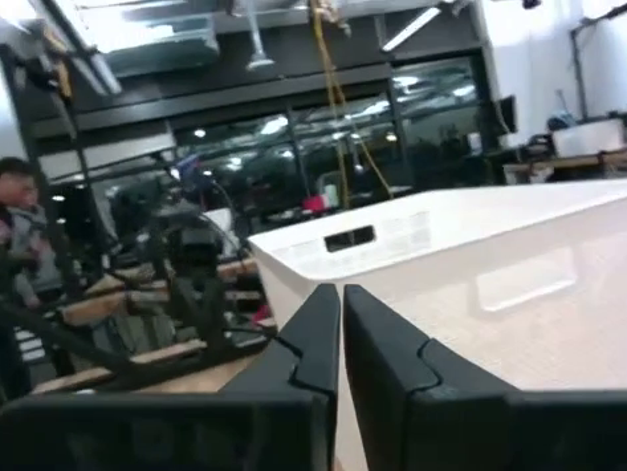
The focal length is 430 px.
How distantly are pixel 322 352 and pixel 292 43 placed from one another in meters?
5.307

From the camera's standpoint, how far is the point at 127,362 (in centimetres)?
71.5

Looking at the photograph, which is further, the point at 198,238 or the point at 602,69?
the point at 602,69

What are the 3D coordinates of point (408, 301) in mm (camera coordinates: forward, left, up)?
(270, -59, -41)

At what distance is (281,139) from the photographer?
4.842 meters

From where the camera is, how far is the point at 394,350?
2.75 inches

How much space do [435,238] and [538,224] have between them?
0.361m

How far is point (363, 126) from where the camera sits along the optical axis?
4.961m

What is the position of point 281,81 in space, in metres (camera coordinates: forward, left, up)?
(4.858, 0.362, 1.734)

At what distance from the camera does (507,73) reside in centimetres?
490.7

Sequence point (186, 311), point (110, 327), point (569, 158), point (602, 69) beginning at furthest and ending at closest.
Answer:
point (602, 69), point (569, 158), point (110, 327), point (186, 311)

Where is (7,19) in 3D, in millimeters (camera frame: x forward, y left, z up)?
(3536, 2563, 1808)

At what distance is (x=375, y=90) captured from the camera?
498.4 centimetres

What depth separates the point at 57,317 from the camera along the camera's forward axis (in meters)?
1.638

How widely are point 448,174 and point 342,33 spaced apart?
2035 millimetres

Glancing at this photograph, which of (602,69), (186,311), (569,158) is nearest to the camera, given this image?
(186,311)

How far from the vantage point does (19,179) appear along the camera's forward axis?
2.281 meters

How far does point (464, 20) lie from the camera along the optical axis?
510.4cm

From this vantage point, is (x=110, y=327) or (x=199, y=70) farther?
(x=199, y=70)

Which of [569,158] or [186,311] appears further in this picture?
[569,158]

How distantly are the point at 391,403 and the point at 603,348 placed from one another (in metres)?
0.328

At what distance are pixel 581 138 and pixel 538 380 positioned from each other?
143.06 inches

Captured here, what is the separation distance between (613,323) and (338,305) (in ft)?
1.029
